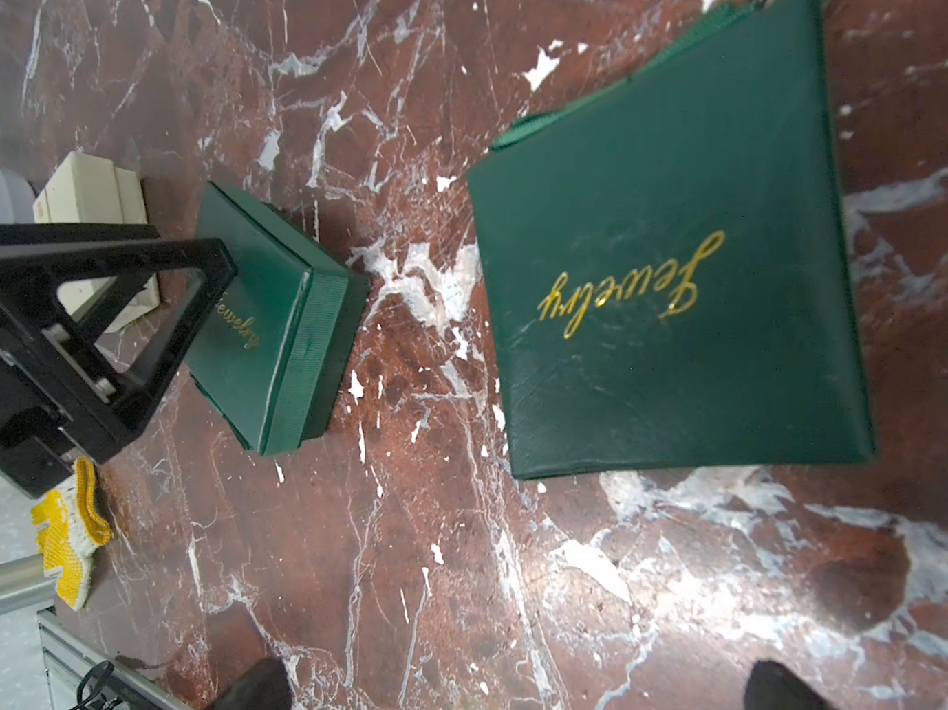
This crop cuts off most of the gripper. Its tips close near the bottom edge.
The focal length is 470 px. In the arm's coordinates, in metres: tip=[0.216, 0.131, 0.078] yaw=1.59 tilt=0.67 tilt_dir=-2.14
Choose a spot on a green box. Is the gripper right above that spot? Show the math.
Green box: pixel (270, 353)
Spot straight below the gripper: (634, 555)
Offset right in the image ~ -0.147 m
Offset up in the image ~ 0.062 m
Image right, in the arm's axes = (cos(yaw), sin(yaw)) = (cos(1.59), sin(1.59)) = (-0.019, 1.000)
Image up, in the arm's axes = (-sin(yaw), cos(yaw)) = (-1.000, -0.019)
Move = offset right * image right + offset up * image up = -0.147 * (-0.019, 1.000) + 0.062 * (-1.000, -0.019) = (-0.059, -0.148) m
New position = tip + move = (0.216, 0.131) + (-0.059, -0.148) = (0.157, -0.017) m
Length of the move = sqrt((-0.059)**2 + (-0.148)**2) = 0.159 m
Lined up (within 0.02 m)? 0.159 >= 0.02, so no
